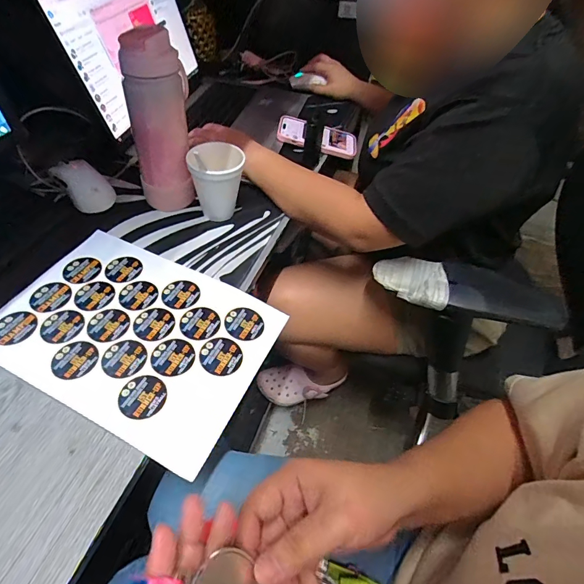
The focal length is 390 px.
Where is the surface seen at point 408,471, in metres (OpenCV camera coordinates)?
(0.082, 0.128, 0.286)

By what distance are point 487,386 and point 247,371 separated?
1.897 feet

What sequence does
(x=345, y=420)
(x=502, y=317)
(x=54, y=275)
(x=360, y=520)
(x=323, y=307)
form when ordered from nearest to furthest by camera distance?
(x=360, y=520), (x=54, y=275), (x=502, y=317), (x=323, y=307), (x=345, y=420)

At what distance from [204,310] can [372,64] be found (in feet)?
3.115

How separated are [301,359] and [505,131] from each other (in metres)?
0.525

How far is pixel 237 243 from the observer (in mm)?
535

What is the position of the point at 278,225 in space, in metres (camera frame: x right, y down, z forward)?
(-0.022, -0.100, 0.569)

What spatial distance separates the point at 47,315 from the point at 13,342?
4.4 centimetres

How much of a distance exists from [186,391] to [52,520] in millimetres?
147

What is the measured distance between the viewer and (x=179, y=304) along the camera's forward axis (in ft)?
1.503

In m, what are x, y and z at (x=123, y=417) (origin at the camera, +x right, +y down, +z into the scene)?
(-0.162, 0.120, 0.361)

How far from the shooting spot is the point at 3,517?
0.310 meters

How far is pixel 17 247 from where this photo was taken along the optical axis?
493 mm

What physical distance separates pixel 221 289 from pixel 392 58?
919 mm

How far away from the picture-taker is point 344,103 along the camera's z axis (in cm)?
85.0

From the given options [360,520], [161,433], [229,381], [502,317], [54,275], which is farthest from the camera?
[502,317]

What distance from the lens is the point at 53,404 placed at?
36.4 cm

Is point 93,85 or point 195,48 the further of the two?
point 195,48

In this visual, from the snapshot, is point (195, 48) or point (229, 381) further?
point (195, 48)

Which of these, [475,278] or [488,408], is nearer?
[488,408]

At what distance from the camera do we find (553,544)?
0.768ft

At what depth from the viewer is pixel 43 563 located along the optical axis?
0.961ft

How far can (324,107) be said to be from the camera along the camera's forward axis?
0.829 metres
